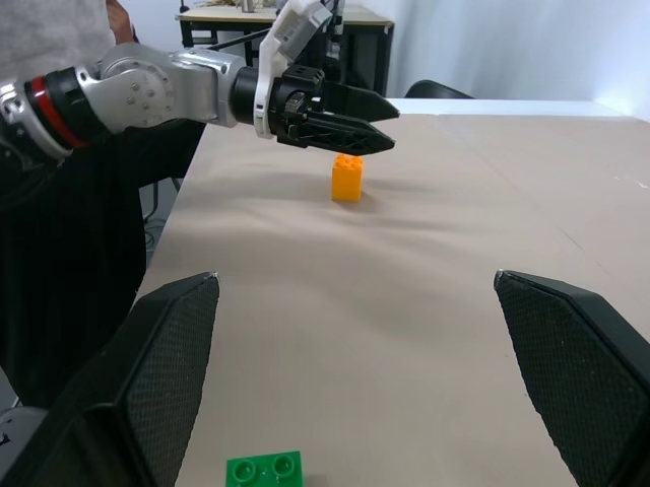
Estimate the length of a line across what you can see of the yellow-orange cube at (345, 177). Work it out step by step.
Real span ~ 3.1 cm
Edge pixels: (331, 177), (362, 179)
Span in pixels = sqrt((362 - 331)**2 + (179 - 177)**2) = 31 px
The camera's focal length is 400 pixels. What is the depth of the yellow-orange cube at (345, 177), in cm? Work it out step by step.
Distance = focal length * real span / span in pixels = 400 * 3.1 / 31 = 40.0 cm
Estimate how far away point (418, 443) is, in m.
0.20
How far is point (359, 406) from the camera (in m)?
0.22
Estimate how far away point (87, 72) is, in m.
0.30
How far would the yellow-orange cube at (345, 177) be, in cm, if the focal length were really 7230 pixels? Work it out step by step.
Distance = focal length * real span / span in pixels = 7230 * 3.1 / 31 = 723.0 cm
